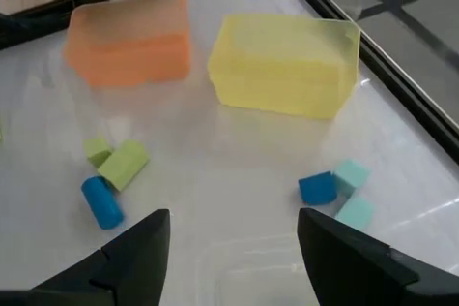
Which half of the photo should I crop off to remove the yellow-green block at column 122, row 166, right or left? left
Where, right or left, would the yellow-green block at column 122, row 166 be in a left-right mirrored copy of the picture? right
